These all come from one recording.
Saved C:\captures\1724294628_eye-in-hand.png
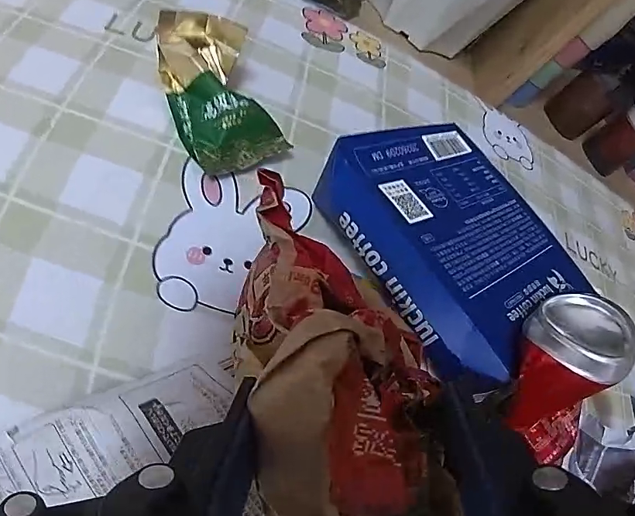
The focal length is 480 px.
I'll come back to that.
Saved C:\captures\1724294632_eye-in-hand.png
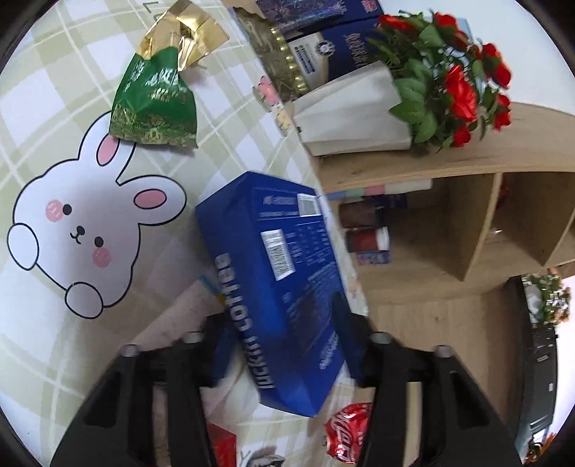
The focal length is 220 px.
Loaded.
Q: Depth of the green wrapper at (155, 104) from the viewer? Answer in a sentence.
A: The green wrapper at (155, 104) appears at a camera distance of 82 mm.
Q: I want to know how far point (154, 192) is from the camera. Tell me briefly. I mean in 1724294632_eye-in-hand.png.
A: Point (154, 192) is at a depth of 103 mm.
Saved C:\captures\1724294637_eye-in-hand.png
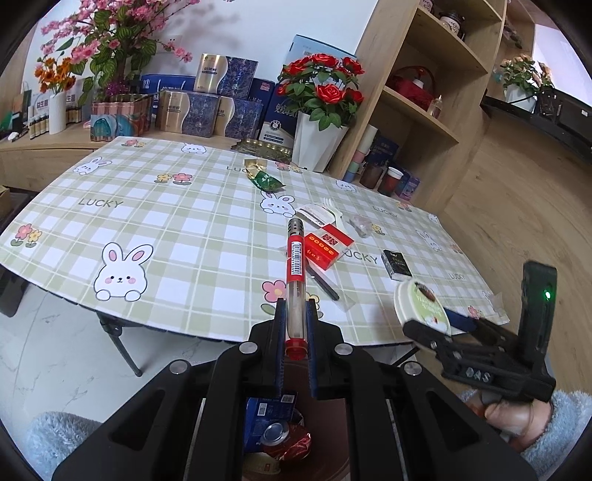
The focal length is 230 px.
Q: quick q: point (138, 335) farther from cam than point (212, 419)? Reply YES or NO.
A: YES
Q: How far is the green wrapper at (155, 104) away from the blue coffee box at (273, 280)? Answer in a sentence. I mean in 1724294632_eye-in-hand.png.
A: In the real scene, the green wrapper at (155, 104) and the blue coffee box at (273, 280) are separated by 112 mm, point to point.
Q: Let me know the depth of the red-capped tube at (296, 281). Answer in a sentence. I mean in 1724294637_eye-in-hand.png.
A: The z-distance from the camera to the red-capped tube at (296, 281) is 123 mm.
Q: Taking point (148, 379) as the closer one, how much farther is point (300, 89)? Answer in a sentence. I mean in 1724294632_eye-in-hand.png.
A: The distance from the camera to point (300, 89) exceeds that to point (148, 379) by 349 mm.
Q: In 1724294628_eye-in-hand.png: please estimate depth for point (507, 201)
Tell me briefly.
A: From the lens, point (507, 201) is about 278 mm away.
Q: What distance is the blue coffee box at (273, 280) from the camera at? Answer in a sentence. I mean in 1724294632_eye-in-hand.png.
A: The distance between the lens and the blue coffee box at (273, 280) is 112 mm.
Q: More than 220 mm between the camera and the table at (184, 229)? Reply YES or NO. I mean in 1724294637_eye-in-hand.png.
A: YES
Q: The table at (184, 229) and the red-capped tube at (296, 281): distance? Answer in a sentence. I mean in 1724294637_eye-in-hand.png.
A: From the table at (184, 229) to the red-capped tube at (296, 281) it is 247 mm.
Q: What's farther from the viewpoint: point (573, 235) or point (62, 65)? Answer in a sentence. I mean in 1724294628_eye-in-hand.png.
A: Of the pair point (573, 235) and point (62, 65), the one farther out is point (573, 235).
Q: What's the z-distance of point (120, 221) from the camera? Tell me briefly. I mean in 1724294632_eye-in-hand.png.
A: The camera is separated from point (120, 221) by 84 mm.
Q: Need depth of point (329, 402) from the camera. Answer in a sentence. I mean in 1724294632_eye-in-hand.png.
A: By my estimate, point (329, 402) is 324 mm from the camera.
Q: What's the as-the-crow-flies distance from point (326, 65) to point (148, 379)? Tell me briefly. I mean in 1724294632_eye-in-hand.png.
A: The distance separating point (326, 65) and point (148, 379) is roughly 619 mm.
